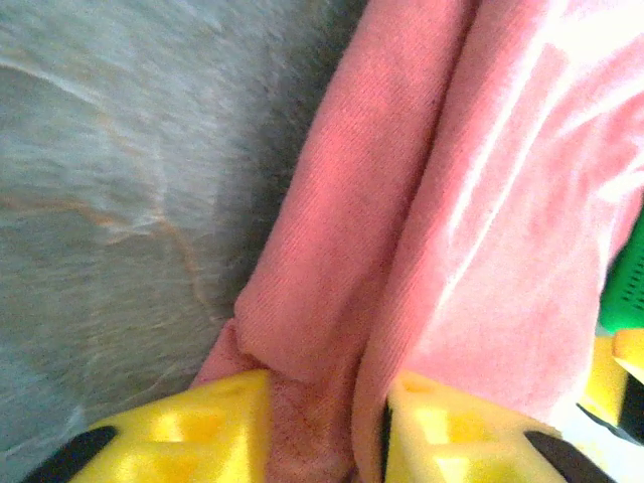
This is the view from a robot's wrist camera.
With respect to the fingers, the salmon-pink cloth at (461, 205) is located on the right.
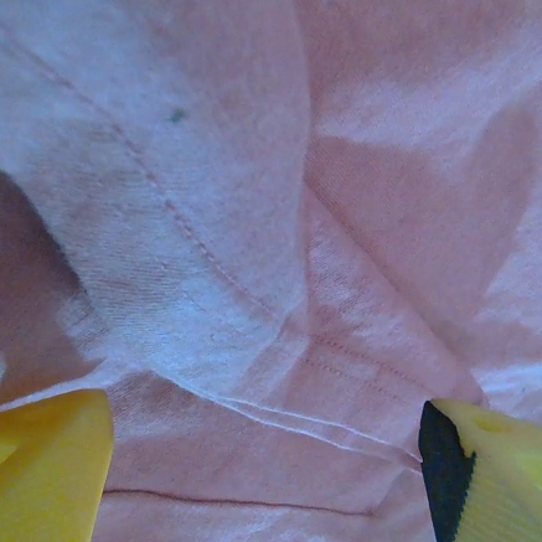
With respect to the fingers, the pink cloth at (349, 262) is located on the right.
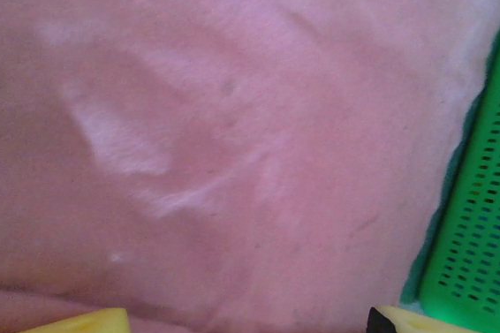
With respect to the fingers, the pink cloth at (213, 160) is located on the left.
